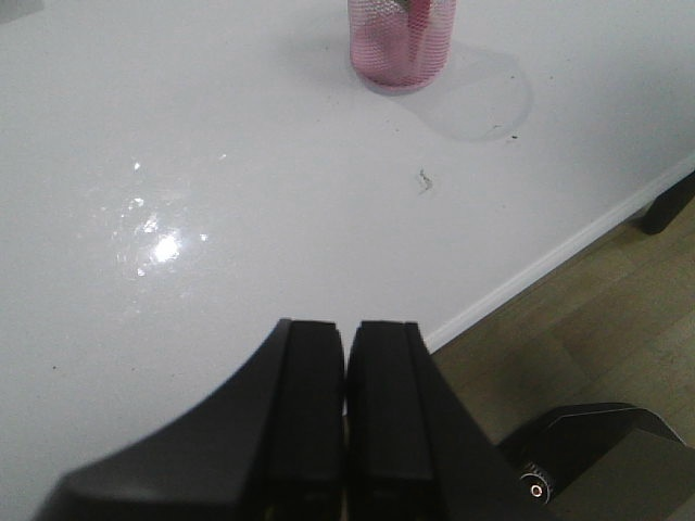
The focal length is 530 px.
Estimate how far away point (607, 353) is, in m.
1.129
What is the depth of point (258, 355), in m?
0.096
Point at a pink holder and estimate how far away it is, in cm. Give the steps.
Location: (399, 37)
Edges: (351, 46), (449, 46)
Span in the image = 449 - 351 = 98 px
Actual span ≈ 7.4 cm
Depth = focal length · actual span / span in the image = 530 · 7.4 / 98 = 40.0 cm
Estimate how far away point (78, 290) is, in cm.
36.7
